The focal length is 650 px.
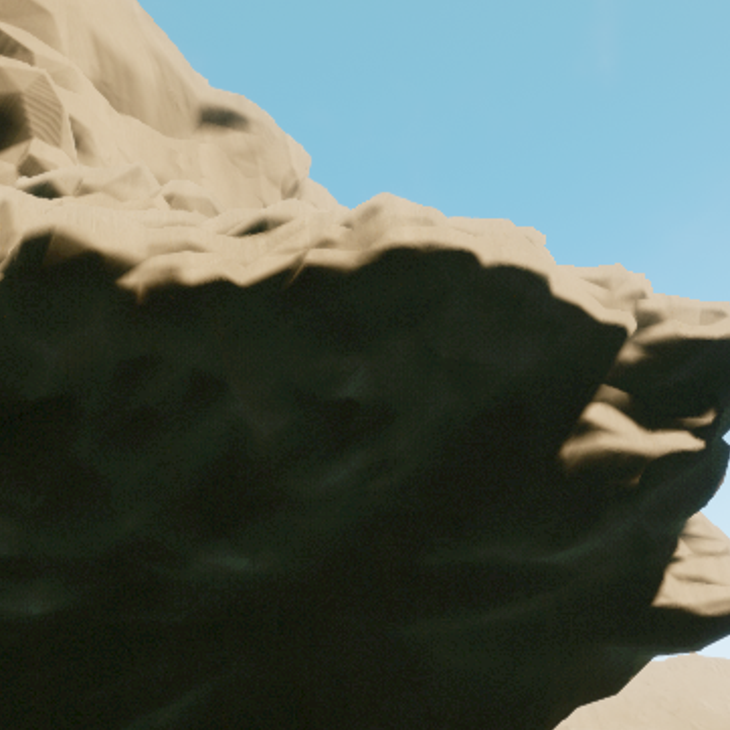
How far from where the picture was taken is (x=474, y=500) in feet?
31.7

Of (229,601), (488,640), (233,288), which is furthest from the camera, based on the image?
(488,640)

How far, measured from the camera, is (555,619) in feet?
36.9

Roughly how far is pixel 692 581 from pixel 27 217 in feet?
40.1

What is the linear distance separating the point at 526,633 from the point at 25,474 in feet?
28.2

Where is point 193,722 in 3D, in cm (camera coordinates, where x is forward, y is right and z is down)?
(1011, -290, 604)

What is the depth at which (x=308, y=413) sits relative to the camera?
29.2 feet

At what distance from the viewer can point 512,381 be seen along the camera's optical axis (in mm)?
9744

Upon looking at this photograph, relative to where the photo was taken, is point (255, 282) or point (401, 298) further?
point (401, 298)

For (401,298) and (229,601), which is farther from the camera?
(229,601)

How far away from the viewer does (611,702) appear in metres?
30.5

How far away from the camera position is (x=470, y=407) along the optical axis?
31.7ft

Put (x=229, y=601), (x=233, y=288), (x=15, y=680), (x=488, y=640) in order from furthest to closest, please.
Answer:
1. (x=488, y=640)
2. (x=229, y=601)
3. (x=15, y=680)
4. (x=233, y=288)

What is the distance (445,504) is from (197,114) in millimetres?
24693

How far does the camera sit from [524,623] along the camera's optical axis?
36.4ft

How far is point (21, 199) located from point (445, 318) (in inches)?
228

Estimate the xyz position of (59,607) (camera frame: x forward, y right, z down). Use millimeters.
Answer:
(9216, -4535, 3618)

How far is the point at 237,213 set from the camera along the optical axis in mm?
8837

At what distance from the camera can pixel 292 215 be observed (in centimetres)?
862

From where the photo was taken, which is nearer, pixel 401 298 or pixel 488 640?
pixel 401 298

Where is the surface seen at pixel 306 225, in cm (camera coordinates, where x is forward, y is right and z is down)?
(843, -71, -165)

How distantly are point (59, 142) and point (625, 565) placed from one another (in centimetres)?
2041

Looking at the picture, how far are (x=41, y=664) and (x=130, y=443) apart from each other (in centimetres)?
340
